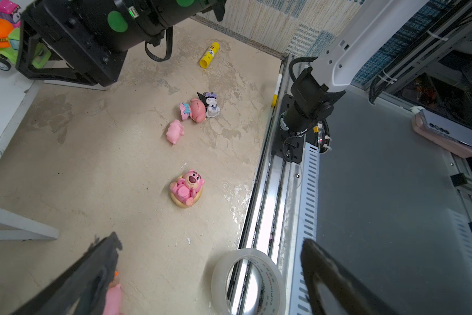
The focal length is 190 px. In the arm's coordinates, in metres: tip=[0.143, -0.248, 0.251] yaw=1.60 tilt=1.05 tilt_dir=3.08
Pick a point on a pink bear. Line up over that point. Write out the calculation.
Pink bear: at (187, 187)
Spot straight below the gripper: (182, 266)
Error right in the image ≈ -0.002 m
Error up in the image ≈ 0.106 m
Image right, in the arm's axes = (cos(yaw), sin(yaw)) = (cos(1.60), sin(1.60)) = (-0.029, 1.000)
Image up, in the arm's axes = (-sin(yaw), cos(yaw)) = (-1.000, -0.029)
Move = error right · image right + error up · image up = -0.002 · (-0.029, 1.000) + 0.106 · (-1.000, -0.029) = (-0.106, -0.005) m
Goal = tip + move = (0.143, -0.248) + (-0.106, -0.005) = (0.037, -0.253) m
Distance to move = √((-0.106)² + (-0.005)²) = 0.106 m
Lined up before the move (within 0.02 m)? 0.106 ≥ 0.02, so no
